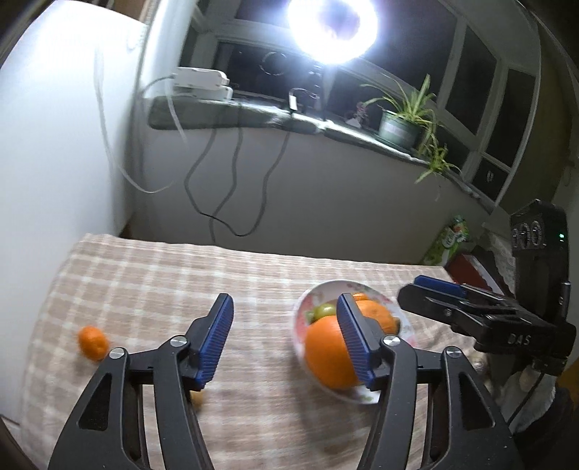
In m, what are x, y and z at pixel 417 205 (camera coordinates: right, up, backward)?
(0.489, 0.129, -0.713)

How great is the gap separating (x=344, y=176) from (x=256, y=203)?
0.845 feet

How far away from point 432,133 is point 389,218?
33.8cm

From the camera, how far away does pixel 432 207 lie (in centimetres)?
73.3

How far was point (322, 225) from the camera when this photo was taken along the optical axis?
695 millimetres

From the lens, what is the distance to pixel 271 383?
0.660 ft

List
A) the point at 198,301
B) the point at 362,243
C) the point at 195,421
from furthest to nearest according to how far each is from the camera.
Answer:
the point at 362,243 → the point at 198,301 → the point at 195,421

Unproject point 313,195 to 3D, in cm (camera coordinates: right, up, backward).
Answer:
(8.0, 12.7, -62.0)

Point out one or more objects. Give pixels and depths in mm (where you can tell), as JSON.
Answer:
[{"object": "potted plant", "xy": [405, 116], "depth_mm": 545}, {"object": "loose mandarin", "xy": [93, 342]}, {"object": "plate", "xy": [369, 396], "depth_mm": 181}]

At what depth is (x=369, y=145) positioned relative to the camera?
0.55m

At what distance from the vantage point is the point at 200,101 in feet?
1.35

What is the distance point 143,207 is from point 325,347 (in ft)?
1.96

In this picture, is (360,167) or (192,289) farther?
(360,167)

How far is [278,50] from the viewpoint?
916 mm

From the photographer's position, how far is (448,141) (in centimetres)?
134.5

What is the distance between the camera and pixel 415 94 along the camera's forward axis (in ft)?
1.76

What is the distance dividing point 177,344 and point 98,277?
264 millimetres

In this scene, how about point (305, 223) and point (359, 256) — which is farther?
point (359, 256)
